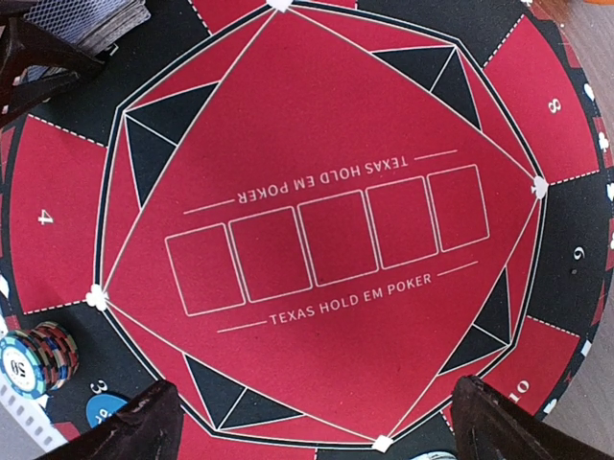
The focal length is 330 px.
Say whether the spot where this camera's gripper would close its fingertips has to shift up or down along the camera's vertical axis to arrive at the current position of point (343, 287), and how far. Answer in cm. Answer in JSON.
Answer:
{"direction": "up", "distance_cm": 2.2}

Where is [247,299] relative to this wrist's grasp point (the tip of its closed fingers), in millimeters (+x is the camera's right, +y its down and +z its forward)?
(-36, -16, 78)

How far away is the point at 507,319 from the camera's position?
0.18 m

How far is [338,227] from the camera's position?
17.2 centimetres

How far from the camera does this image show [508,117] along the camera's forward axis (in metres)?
0.18

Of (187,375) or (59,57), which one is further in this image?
(187,375)

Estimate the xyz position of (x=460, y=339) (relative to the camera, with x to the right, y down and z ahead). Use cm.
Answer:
(9.4, 7.1, 18.2)

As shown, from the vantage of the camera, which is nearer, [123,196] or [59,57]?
[59,57]

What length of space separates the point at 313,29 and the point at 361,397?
0.22 metres

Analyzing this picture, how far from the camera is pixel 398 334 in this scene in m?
0.18

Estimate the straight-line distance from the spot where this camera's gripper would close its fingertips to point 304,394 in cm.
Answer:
9.6

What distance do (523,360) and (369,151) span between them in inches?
7.29

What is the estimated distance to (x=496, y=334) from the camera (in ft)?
0.61

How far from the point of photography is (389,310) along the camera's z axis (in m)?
0.18

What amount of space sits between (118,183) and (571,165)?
0.30m

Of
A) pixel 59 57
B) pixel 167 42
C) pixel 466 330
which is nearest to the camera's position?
pixel 59 57

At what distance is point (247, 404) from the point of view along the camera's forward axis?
0.17 meters

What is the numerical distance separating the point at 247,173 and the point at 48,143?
135 mm

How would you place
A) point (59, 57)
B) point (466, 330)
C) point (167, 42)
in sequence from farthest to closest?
point (466, 330), point (167, 42), point (59, 57)

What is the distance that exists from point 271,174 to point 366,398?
0.471 ft

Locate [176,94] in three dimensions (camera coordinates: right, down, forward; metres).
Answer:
(-0.075, -0.073, 0.160)

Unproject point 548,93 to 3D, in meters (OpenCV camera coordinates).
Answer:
(0.170, -0.096, 0.178)

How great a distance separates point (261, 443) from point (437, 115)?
230mm

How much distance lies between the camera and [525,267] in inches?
7.22

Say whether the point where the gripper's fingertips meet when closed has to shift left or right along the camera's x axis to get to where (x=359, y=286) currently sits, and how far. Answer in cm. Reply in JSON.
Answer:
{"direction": "right", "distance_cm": 2.4}

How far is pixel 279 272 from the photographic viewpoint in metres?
0.17
